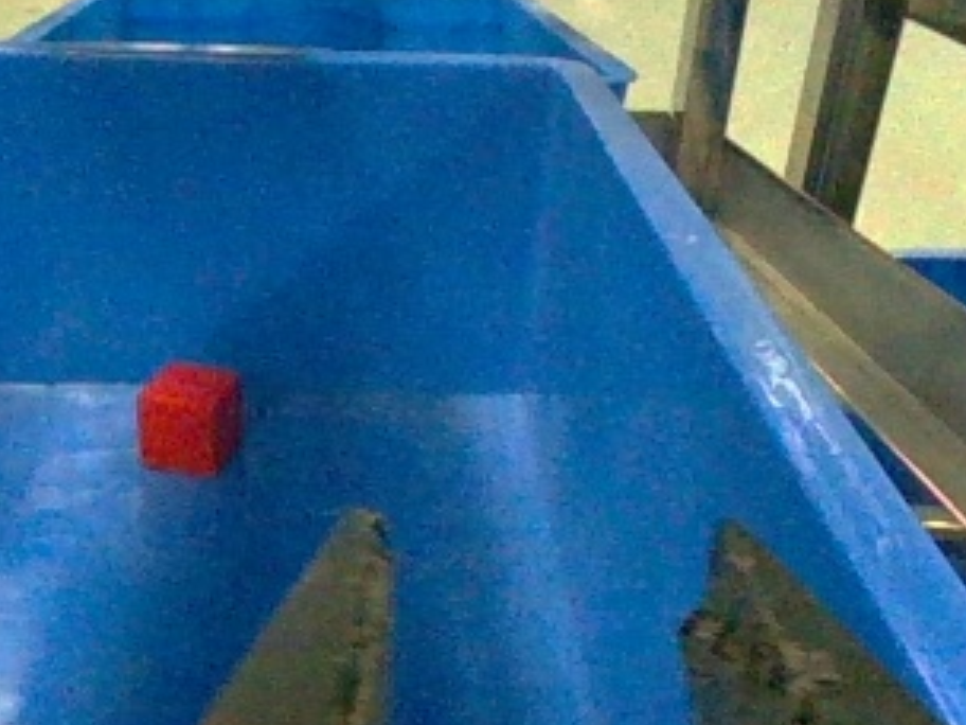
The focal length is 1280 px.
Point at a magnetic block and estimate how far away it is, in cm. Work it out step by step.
Position in the image: (185, 414)
Edge pixels: (190, 364), (190, 475)
Span in pixels = 475 - 364 = 111 px
Physical span ≈ 4.8 cm
Depth = focal length · physical span / span in pixels = 1280 · 4.8 / 111 = 55.4 cm
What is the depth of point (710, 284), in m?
0.316
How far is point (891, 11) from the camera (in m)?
0.951
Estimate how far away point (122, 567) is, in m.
0.496
